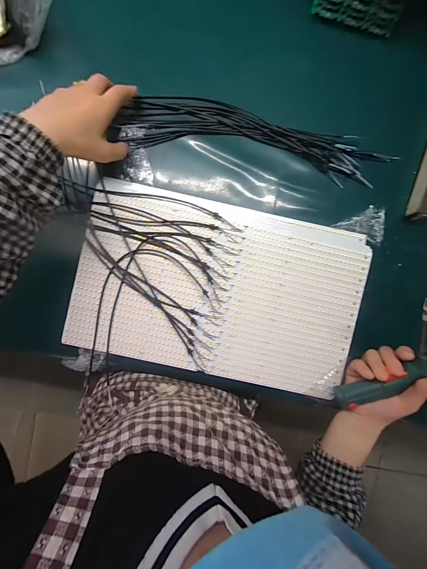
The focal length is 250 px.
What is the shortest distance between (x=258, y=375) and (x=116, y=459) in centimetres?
22.2

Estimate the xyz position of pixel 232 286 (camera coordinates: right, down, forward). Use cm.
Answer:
(2.9, 0.3, 36.7)

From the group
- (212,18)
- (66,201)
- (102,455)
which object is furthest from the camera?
(212,18)

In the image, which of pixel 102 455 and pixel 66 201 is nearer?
pixel 102 455

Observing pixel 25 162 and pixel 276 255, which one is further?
pixel 276 255

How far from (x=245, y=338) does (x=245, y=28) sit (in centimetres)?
50.2

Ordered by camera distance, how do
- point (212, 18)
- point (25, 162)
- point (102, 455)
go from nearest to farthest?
point (102, 455)
point (25, 162)
point (212, 18)

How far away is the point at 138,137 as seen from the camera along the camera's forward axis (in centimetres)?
36.9

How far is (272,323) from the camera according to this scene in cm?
37.0

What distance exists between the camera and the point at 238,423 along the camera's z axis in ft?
0.985

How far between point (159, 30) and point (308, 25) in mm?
234

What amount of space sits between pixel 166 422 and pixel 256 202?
32.4 cm

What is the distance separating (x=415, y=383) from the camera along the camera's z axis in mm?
312

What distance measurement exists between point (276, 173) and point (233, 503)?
41.1 centimetres

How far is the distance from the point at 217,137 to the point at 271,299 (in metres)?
0.261

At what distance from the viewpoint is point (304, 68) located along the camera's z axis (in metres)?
0.415

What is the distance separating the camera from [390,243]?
15.42 inches

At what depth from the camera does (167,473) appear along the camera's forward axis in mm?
308

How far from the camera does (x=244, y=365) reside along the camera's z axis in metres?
0.372

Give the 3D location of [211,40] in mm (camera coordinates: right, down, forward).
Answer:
(-3, -410, 412)

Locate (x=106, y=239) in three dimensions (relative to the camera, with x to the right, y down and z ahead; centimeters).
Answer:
(-15.5, -6.5, 35.4)

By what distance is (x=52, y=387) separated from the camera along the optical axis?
1.107m

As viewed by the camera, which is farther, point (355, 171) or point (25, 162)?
point (355, 171)
